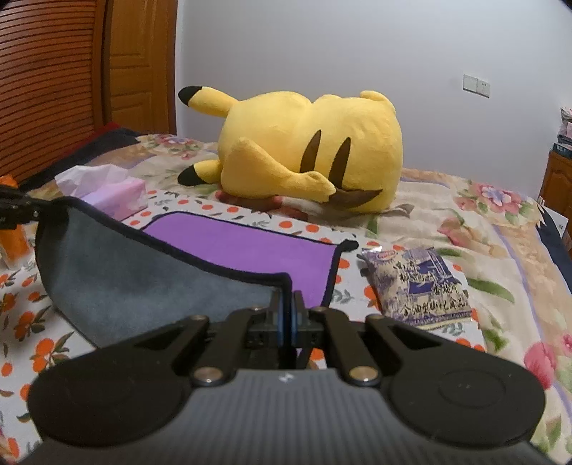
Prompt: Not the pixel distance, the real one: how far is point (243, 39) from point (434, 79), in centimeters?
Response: 117.9cm

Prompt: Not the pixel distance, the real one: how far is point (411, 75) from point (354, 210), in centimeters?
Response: 118.7cm

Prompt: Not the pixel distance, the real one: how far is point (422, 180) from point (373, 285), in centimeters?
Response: 51.0cm

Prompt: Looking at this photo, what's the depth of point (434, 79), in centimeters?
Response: 109.1cm

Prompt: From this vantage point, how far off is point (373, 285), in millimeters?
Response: 300mm

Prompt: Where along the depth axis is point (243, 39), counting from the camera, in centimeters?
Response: 133.9cm

